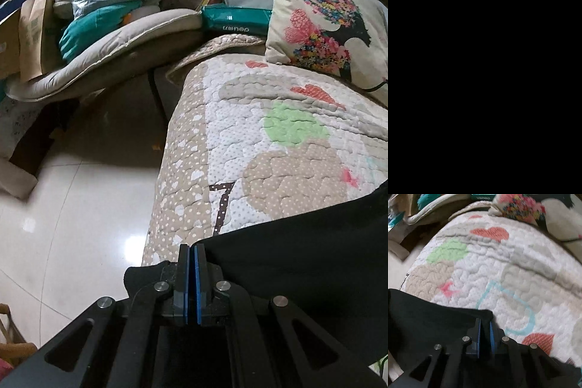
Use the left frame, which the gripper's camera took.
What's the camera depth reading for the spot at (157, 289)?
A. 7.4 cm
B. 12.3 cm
A. 7.4 cm
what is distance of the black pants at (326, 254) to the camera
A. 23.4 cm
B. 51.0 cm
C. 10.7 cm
C. 10.7 cm
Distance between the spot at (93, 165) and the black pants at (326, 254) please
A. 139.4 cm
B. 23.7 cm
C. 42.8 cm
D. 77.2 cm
D. 77.2 cm
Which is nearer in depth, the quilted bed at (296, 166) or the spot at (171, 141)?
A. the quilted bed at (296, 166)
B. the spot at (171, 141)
A. the quilted bed at (296, 166)
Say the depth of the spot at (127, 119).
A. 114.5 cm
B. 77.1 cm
B. 77.1 cm
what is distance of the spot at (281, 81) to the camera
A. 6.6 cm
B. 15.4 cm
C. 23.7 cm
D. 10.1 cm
C. 23.7 cm
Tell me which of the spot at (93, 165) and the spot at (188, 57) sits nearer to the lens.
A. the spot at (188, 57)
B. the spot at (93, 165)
A. the spot at (188, 57)
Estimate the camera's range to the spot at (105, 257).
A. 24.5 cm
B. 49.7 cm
B. 49.7 cm
